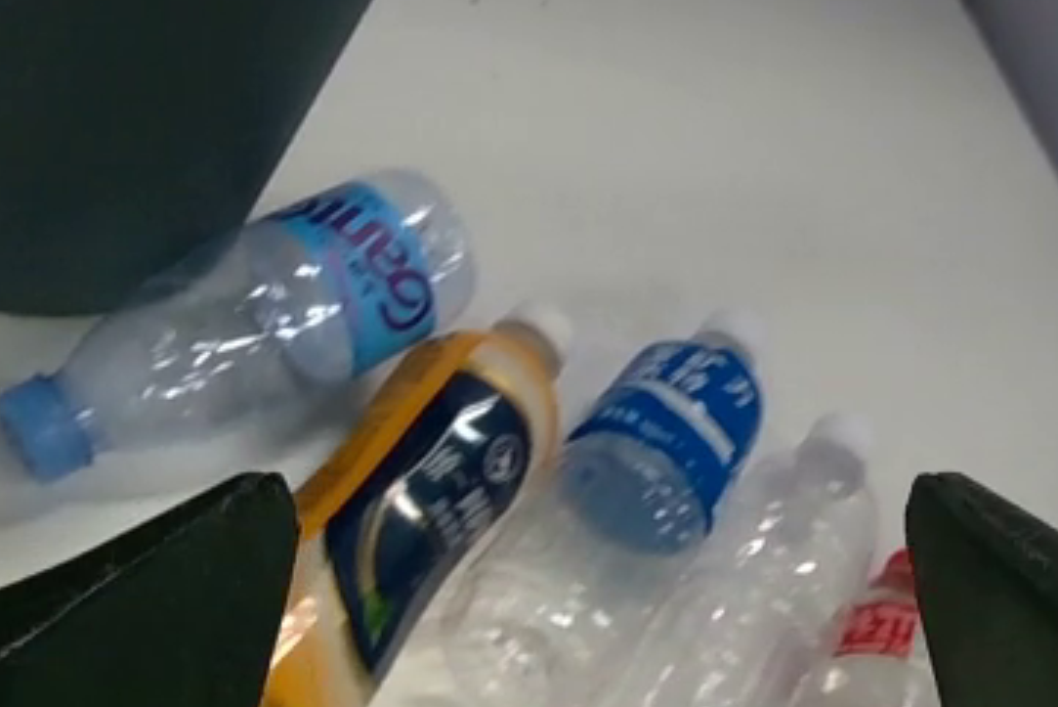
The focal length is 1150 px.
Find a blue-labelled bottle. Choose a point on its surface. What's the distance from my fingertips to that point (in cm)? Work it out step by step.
Where the fingertips would meet: at (596, 493), depth ≈ 14.9 cm
Blue-labelled bottle: at (350, 277), depth ≈ 38.0 cm
Forward = object depth - fingertip depth = 38.0 - 14.9 = 23.1 cm
Right of the fingertips ≈ -9.1 cm
Down from the fingertips ≈ -4.6 cm
Total distance = √(forward² + right² + down²) = √(23.1² + (-9.1)² + (-4.6)²) = 25.3 cm
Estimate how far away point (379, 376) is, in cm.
42.7
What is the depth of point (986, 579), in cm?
11.9
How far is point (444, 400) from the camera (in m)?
0.380
